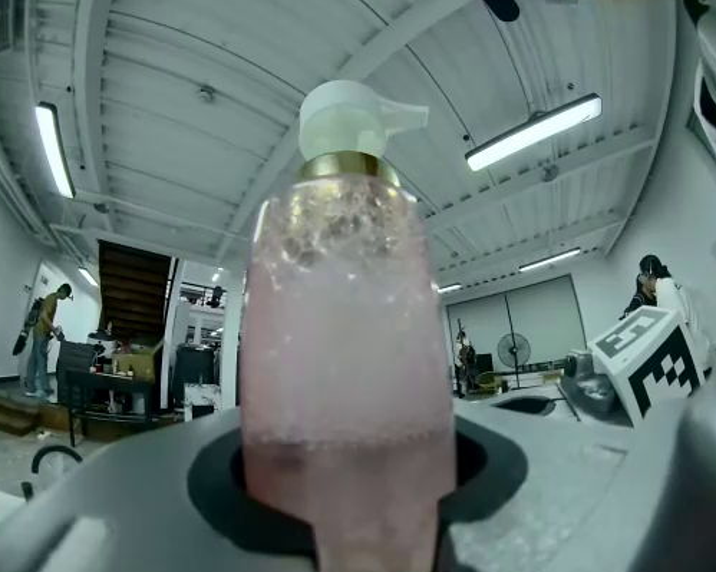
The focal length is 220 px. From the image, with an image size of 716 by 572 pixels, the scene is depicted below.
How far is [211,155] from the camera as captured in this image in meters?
1.503

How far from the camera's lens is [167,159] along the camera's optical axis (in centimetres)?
141.1

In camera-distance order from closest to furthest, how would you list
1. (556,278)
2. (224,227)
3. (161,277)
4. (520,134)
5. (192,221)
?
(520,134), (192,221), (224,227), (161,277), (556,278)

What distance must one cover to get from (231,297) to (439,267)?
12.522ft

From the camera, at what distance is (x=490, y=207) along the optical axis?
81.88 inches

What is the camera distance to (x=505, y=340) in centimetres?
431.9

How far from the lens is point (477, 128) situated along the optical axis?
4.594 ft

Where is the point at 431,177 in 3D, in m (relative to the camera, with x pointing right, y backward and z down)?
(0.727, -1.959, -1.080)

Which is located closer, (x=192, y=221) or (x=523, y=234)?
(x=192, y=221)

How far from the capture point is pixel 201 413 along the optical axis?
6.473ft

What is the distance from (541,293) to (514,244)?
228.9cm

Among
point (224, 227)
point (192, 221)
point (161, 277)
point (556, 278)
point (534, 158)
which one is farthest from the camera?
point (556, 278)

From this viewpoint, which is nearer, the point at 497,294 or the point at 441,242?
the point at 441,242

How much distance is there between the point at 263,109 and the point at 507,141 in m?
1.738

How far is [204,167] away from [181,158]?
0.750ft

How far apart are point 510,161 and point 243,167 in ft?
8.295

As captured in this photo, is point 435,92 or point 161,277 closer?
point 435,92

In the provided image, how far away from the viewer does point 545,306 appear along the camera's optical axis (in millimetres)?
4340

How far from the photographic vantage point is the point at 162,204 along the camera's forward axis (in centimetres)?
191.6

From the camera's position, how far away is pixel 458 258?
385.9 centimetres

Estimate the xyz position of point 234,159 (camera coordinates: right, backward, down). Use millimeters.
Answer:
(-1092, -1605, -1126)

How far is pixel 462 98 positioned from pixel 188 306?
4.958 meters

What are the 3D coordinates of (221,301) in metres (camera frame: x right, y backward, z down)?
(-5.191, -7.435, 0.611)
